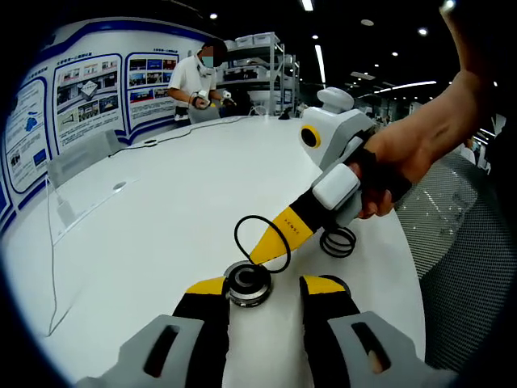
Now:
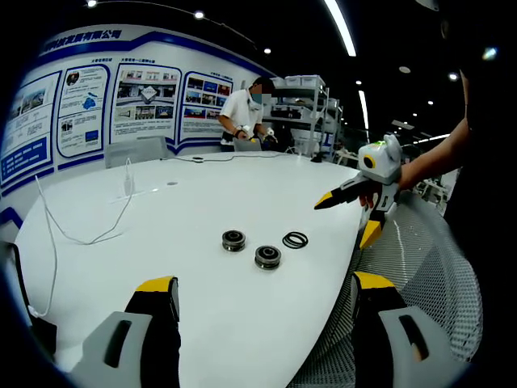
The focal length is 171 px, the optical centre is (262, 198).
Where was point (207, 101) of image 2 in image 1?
[153, 80]
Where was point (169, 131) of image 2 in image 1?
[117, 122]
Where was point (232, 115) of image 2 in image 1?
[182, 85]
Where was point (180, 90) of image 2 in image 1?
[122, 75]
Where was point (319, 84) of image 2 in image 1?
[274, 41]
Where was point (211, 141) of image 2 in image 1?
[164, 120]
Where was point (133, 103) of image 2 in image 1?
[75, 105]
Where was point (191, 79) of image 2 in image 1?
[132, 61]
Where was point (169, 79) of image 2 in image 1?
[108, 67]
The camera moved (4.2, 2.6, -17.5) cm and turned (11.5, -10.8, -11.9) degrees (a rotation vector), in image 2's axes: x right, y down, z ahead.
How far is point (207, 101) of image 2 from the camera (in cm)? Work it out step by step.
Match in image 1: (153, 80)
Lens distortion: too large to triangulate
Estimated depth ≈ 226.4 cm
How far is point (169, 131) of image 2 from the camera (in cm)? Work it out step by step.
Match in image 1: (117, 122)
Lens distortion: too large to triangulate
Estimated depth ≈ 197.7 cm
